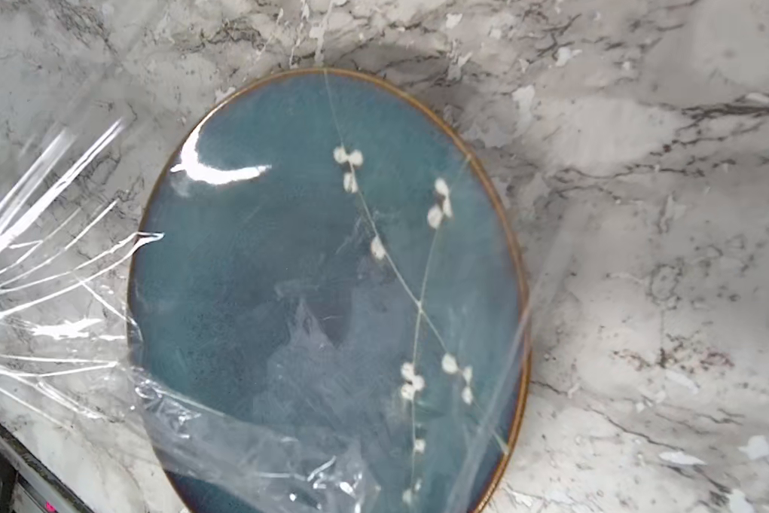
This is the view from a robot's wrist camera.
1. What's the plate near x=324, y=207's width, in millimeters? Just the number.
199
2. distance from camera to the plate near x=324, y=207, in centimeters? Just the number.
23.0
